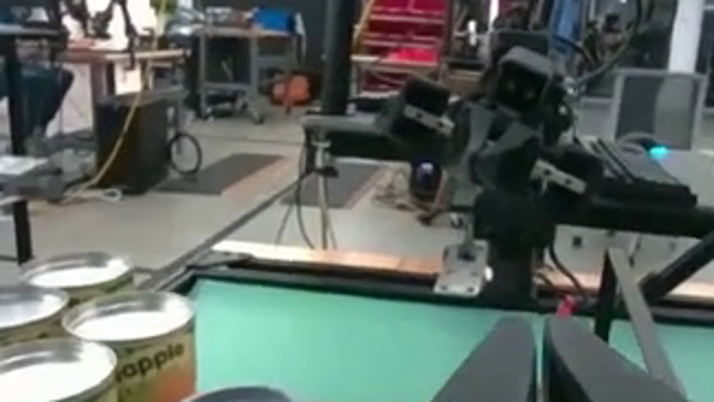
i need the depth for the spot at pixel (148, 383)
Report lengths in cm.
40.0 cm
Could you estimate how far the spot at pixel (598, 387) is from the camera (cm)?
7.6 cm
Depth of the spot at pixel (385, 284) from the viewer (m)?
0.848 m
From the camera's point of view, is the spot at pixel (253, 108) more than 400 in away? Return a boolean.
False
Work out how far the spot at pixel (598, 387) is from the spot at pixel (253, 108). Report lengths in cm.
593.6 cm
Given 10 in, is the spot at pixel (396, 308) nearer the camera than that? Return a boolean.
False
